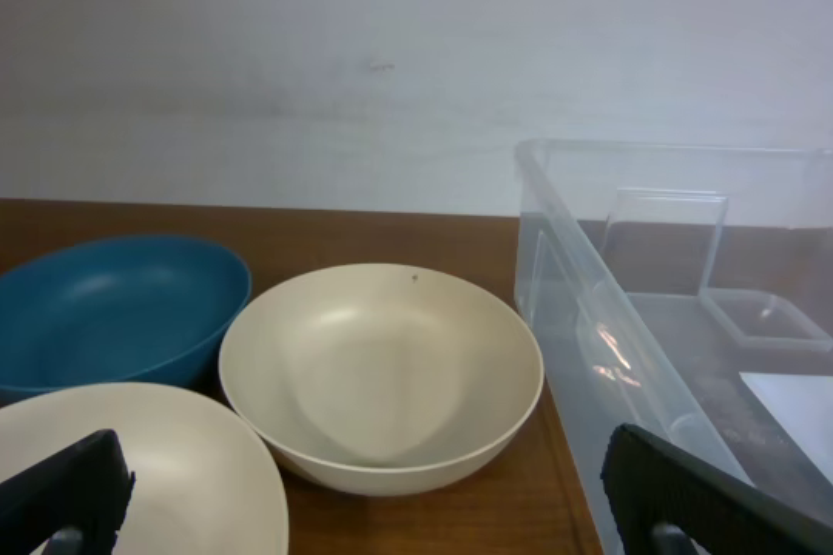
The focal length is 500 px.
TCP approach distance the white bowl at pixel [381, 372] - 0.226 metres
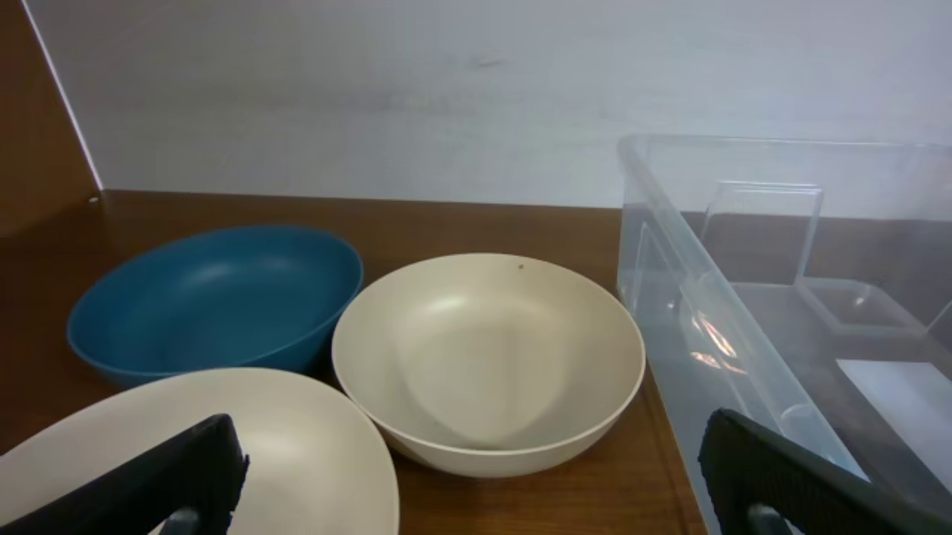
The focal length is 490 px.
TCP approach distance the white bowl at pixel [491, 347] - 0.239 metres
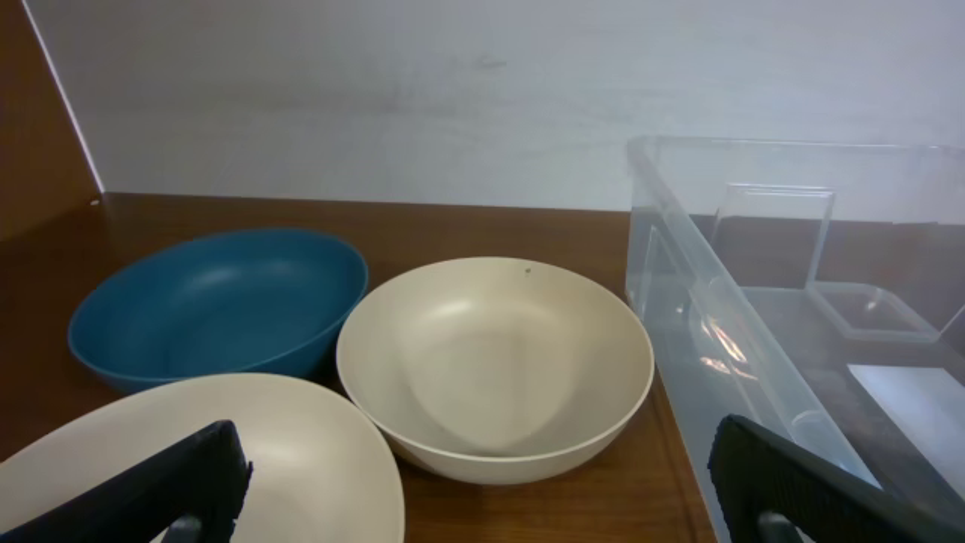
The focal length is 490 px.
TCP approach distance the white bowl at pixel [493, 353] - 0.237 metres
